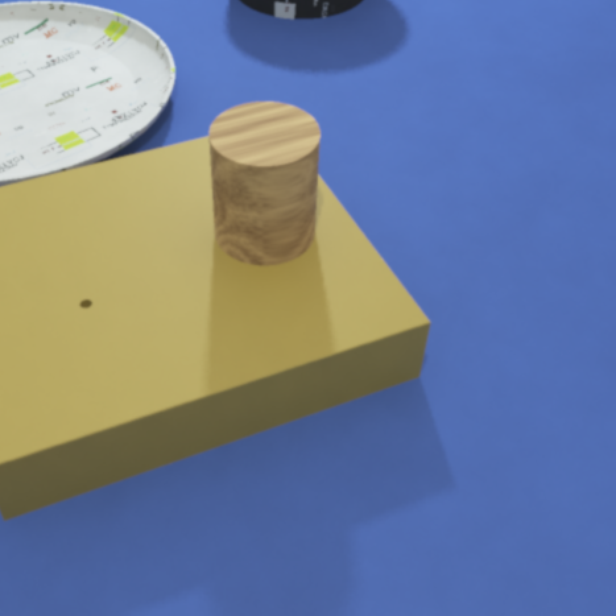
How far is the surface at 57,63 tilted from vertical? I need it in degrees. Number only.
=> 90
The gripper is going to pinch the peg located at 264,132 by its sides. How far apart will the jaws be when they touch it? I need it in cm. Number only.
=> 5
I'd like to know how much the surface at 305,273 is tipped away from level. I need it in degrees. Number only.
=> 0
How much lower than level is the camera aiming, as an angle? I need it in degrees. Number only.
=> 46
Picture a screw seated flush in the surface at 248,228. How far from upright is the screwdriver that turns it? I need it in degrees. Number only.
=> 90
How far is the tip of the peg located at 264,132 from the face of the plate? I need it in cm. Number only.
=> 6
